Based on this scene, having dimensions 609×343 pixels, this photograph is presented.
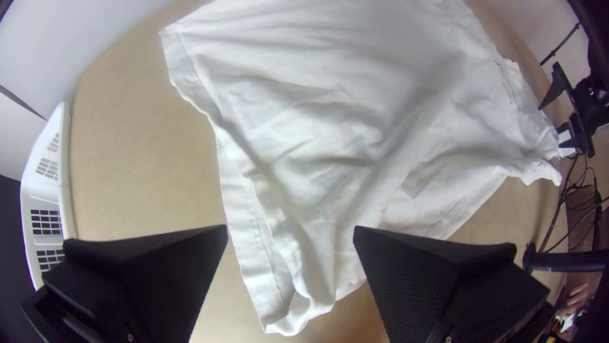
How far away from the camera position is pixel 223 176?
21.2cm

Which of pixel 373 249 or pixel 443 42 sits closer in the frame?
pixel 373 249

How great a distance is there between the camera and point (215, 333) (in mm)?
178

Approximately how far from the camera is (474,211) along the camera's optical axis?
7.38 inches

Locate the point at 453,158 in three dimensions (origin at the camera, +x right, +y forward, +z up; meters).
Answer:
(0.191, 0.202, 0.020)

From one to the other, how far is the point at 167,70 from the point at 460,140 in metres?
0.402

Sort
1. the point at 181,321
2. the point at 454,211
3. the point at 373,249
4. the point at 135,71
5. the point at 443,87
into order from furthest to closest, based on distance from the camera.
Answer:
the point at 135,71 → the point at 443,87 → the point at 454,211 → the point at 373,249 → the point at 181,321

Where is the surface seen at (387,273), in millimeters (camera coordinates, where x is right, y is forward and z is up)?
(39, 75, -39)

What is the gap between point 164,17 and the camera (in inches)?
11.39

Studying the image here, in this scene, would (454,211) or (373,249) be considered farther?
(454,211)

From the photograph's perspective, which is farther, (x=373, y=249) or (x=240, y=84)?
(x=240, y=84)

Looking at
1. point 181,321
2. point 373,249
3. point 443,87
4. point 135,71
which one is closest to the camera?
point 181,321

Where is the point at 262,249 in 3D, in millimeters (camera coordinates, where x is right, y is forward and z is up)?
(-25, 196, -69)

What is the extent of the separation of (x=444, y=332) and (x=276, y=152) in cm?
18.9

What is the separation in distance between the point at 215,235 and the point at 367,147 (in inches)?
6.50

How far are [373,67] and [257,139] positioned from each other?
161 millimetres

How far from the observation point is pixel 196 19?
0.255 meters

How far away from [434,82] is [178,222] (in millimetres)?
350

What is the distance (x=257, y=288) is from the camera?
0.188 meters

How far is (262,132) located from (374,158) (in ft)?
0.368

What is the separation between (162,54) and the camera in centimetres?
26.2

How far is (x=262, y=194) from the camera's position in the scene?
191mm

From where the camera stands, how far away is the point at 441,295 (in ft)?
0.146
